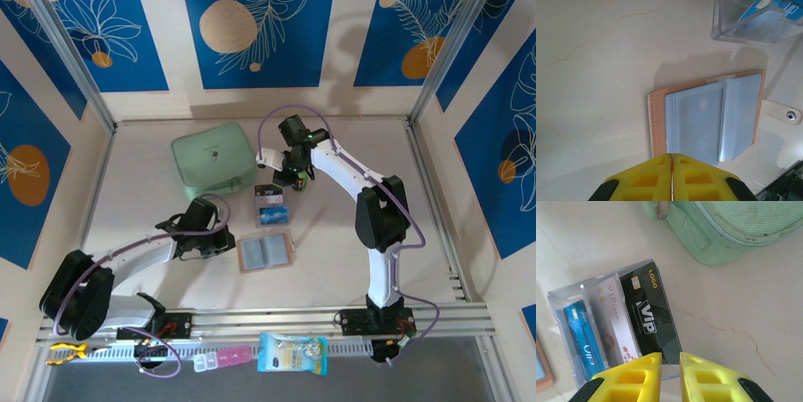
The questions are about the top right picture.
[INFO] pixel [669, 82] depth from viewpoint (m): 0.131
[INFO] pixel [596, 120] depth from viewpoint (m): 0.106
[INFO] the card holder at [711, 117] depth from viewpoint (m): 0.155
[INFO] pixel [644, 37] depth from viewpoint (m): 0.110
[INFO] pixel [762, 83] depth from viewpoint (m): 0.208
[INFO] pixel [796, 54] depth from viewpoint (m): 0.253
